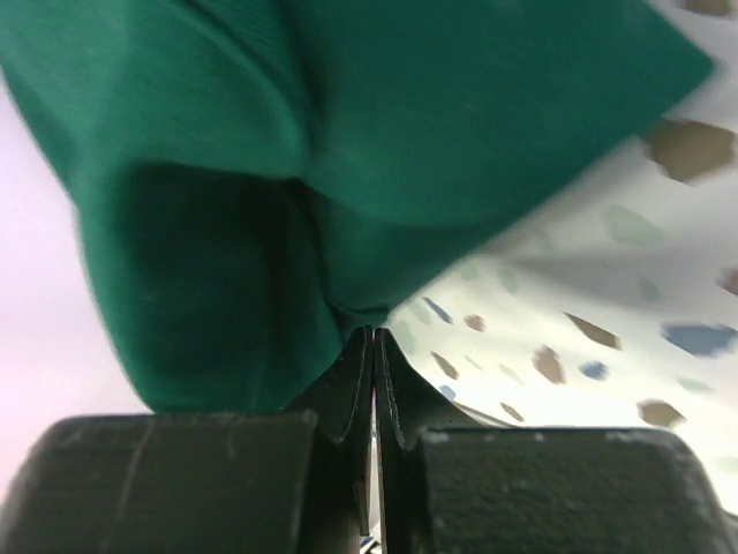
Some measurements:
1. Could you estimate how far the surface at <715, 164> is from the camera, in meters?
0.095 m
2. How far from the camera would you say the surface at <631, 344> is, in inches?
5.6 in
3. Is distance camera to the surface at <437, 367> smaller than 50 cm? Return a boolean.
true
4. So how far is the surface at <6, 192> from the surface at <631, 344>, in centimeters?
69.0 cm
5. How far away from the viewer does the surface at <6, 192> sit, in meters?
0.552 m
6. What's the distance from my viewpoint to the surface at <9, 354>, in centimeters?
57.7 cm
